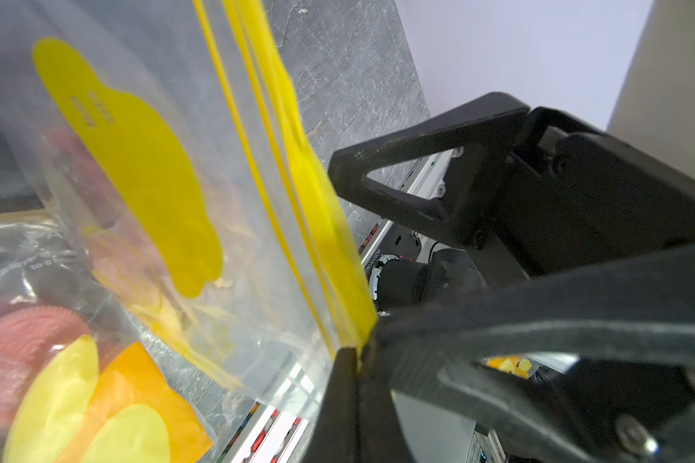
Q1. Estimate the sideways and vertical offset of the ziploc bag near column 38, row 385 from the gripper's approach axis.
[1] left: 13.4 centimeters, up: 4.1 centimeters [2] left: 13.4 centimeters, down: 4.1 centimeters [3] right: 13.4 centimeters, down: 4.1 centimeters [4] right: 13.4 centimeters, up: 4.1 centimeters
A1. [2]

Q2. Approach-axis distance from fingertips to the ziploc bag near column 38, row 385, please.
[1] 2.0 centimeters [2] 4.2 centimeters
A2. [1]

